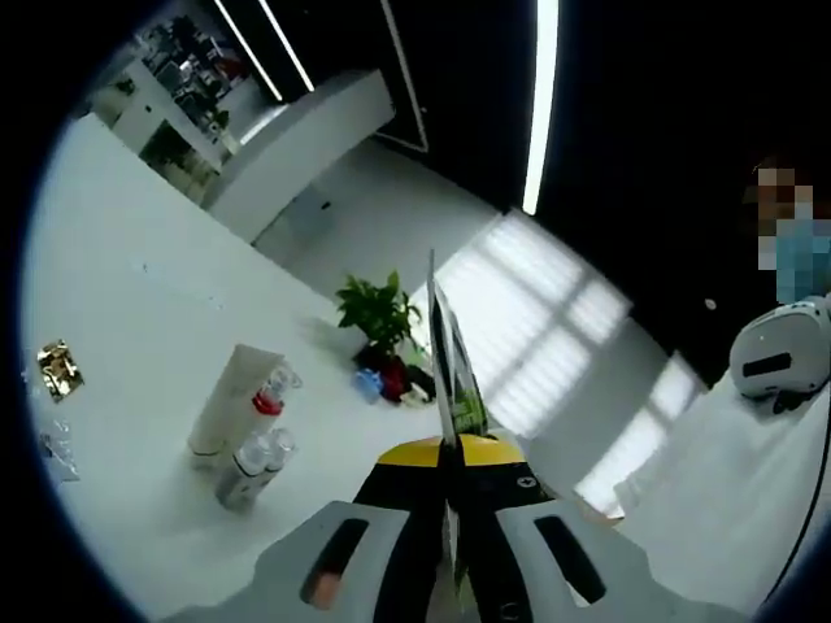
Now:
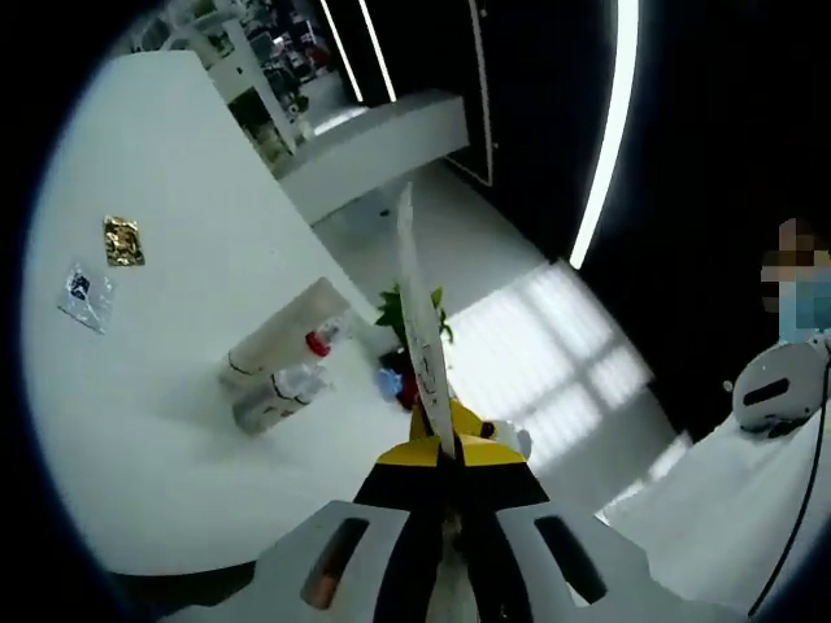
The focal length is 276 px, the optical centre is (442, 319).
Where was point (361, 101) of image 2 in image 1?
[281, 100]
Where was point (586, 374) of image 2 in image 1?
[564, 316]
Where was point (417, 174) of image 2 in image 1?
[350, 158]
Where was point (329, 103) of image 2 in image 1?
[249, 110]
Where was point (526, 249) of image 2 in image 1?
[476, 206]
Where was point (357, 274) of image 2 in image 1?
[314, 273]
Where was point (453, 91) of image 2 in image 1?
[369, 66]
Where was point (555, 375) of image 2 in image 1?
[533, 324]
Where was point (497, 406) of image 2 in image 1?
[483, 368]
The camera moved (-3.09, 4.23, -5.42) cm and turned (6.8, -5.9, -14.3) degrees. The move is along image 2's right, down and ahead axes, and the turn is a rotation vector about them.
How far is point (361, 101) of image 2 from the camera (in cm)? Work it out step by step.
In image 1: (281, 100)
Lens distortion: too large to triangulate
Estimated depth ≈ 435.8 cm
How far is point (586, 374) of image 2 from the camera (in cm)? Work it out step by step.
In image 1: (564, 316)
Lens distortion: too large to triangulate
Estimated depth ≈ 223.1 cm
